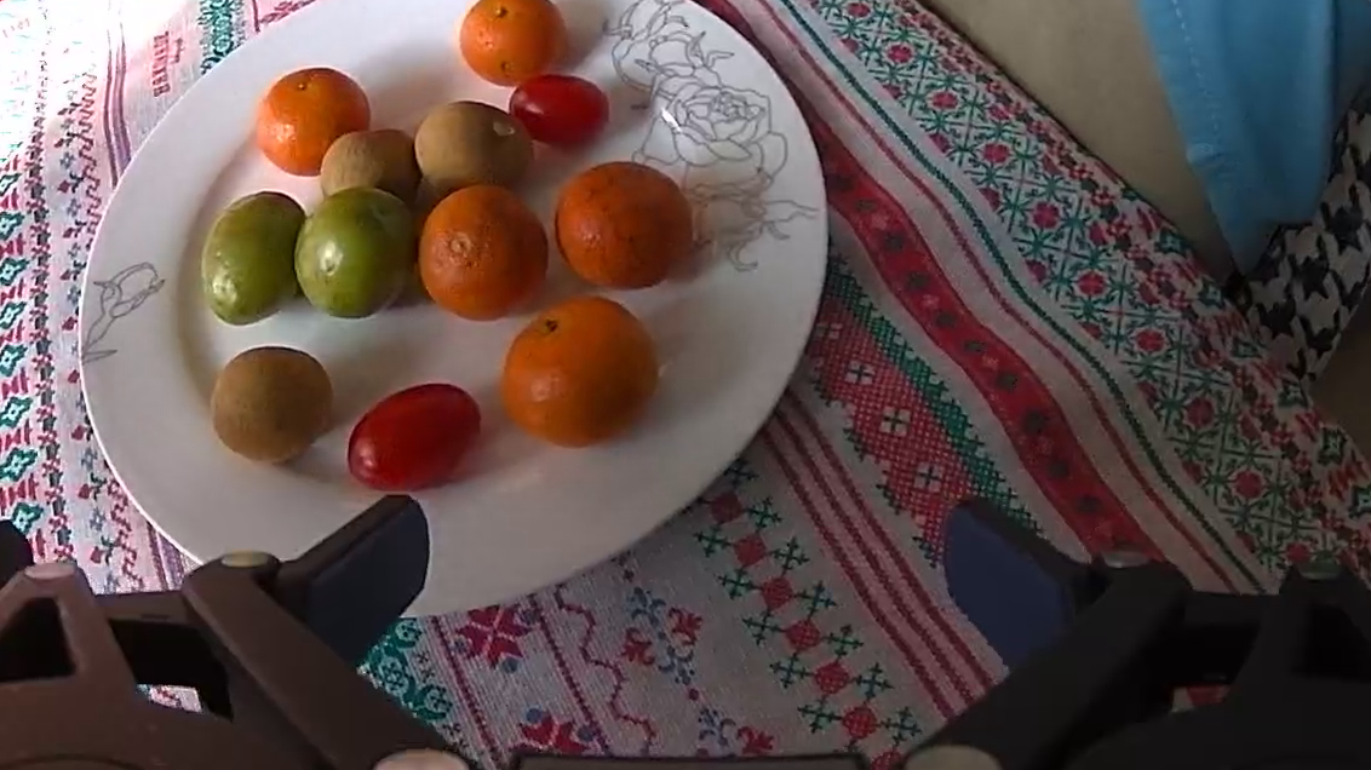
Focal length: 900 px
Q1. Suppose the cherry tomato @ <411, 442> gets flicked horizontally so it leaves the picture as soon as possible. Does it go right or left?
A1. left

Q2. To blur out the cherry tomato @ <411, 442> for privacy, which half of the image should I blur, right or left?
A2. left

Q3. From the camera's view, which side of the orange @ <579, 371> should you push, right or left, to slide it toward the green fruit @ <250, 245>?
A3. right

